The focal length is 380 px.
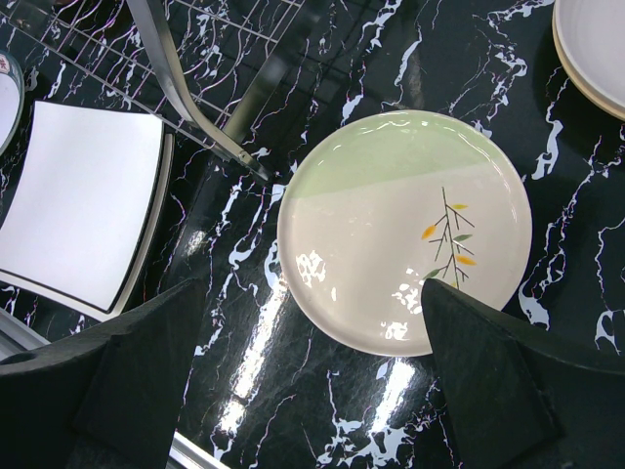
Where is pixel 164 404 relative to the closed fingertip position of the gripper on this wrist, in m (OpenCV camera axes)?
(-0.042, 0.028, -0.039)

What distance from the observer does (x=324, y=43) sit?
395 mm

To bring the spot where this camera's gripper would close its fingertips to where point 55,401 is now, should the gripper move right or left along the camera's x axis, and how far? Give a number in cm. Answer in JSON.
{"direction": "left", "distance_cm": 4.3}

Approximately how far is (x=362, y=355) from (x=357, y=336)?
0.02 meters

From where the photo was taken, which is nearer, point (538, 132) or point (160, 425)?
point (160, 425)

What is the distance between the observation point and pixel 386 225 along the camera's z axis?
1.087ft

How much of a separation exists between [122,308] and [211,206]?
137 mm

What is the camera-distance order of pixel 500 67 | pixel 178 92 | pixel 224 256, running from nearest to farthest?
1. pixel 178 92
2. pixel 500 67
3. pixel 224 256

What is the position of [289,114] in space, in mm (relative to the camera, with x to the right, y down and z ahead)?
(-28, -127, 393)

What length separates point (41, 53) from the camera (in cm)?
54.9

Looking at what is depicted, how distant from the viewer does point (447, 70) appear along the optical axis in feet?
1.14

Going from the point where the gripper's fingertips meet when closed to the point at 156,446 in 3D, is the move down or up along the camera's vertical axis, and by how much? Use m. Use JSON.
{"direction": "down", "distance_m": 0.038}

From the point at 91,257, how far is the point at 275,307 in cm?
21.3

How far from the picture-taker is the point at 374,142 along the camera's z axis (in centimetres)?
34.8

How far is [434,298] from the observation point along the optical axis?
0.434 ft

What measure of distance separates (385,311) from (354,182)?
0.12 m

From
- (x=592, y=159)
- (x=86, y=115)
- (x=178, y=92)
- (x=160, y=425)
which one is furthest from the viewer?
(x=86, y=115)

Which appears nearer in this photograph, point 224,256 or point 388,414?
point 388,414

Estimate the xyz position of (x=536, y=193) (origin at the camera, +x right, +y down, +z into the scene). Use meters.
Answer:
(0.177, -0.036, 0.304)

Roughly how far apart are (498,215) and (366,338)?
145 millimetres

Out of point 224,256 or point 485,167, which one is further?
point 224,256

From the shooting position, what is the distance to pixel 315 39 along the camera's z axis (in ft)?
1.31

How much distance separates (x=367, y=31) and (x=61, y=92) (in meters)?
0.42

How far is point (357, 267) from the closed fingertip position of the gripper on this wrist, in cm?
18.8

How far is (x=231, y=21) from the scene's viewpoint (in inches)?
17.39

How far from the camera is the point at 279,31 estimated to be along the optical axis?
0.42 metres

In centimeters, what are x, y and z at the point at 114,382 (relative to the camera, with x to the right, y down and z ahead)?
(-4.4, 3.1, 8.3)
